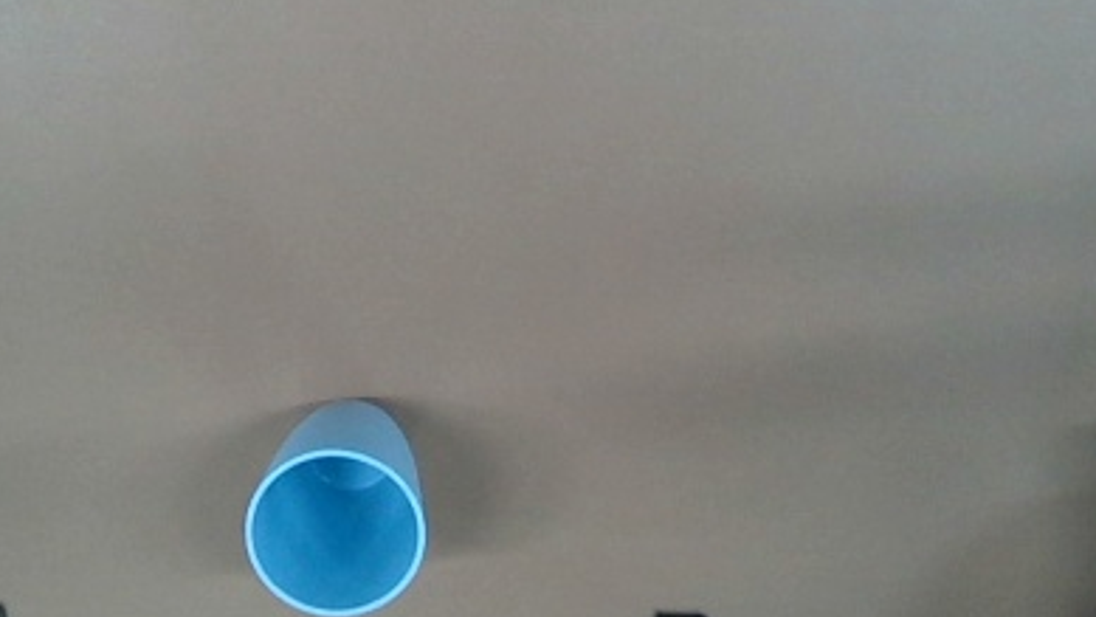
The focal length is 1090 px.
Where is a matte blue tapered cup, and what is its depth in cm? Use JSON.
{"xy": [333, 531], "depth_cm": 53.5}
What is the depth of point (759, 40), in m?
0.529
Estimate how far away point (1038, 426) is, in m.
0.564
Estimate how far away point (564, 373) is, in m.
0.564
